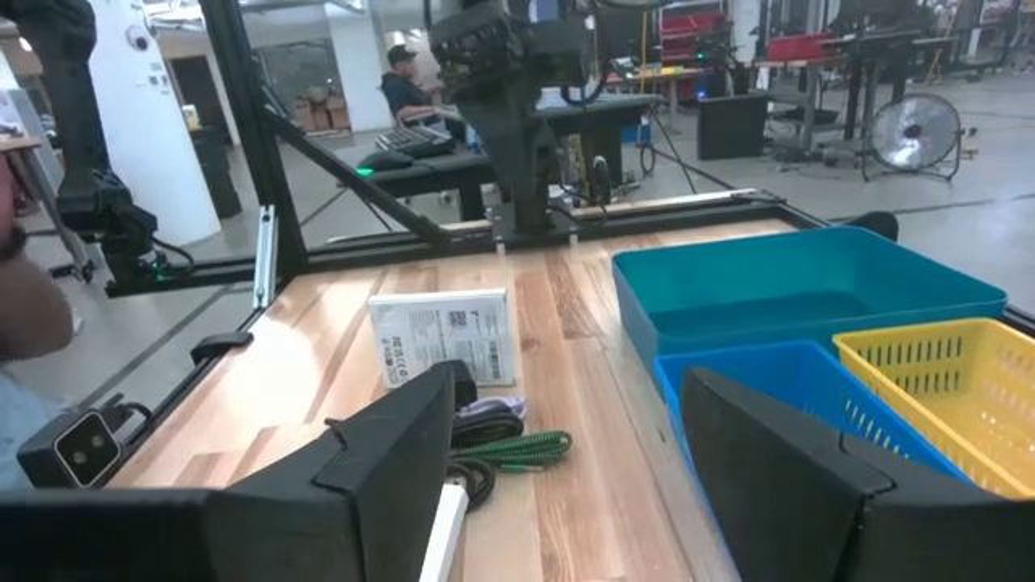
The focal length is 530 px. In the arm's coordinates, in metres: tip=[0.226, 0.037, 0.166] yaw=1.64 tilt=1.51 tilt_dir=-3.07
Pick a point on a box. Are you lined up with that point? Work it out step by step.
Box: pixel (437, 328)
Going straight down, the gripper lands: below the picture
Error right in the picture ≈ -0.091 m
Error up in the picture ≈ 0.300 m
Picture right, in the arm's axes = (cos(yaw), sin(yaw)) = (cos(1.64), sin(1.64)) = (-0.069, 0.998)
Picture up, in the arm's axes = (-sin(yaw), cos(yaw)) = (-0.998, -0.069)
Move = error right · picture right + error up · picture up = -0.091 · (-0.069, 0.998) + 0.300 · (-0.998, -0.069) = (-0.293, -0.112) m
Target = tip + move = (0.226, 0.037) + (-0.293, -0.112) = (-0.067, -0.075) m
Distance to move = √((-0.293)² + (-0.112)²) = 0.314 m
Lined up (within 0.02 m)? 0.314 ≥ 0.02, so no
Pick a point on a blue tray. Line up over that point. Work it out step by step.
Blue tray: pixel (793, 371)
Going straight down, the gripper lands: below the picture
Error right in the picture ≈ 0.166 m
Error up in the picture ≈ 0.216 m
Picture right, in the arm's axes = (cos(yaw), sin(yaw)) = (cos(1.64), sin(1.64)) = (-0.069, 0.998)
Picture up, in the arm's axes = (-sin(yaw), cos(yaw)) = (-0.998, -0.069)
Move = error right · picture right + error up · picture up = 0.166 · (-0.069, 0.998) + 0.216 · (-0.998, -0.069) = (-0.227, 0.151) m
Target = tip + move = (0.226, 0.037) + (-0.227, 0.151) = (-0.001, 0.188) m
Distance to move = √((-0.227)² + 0.151²) = 0.273 m
Lined up before moving (within 0.02 m)? 0.273 ≥ 0.02, so no
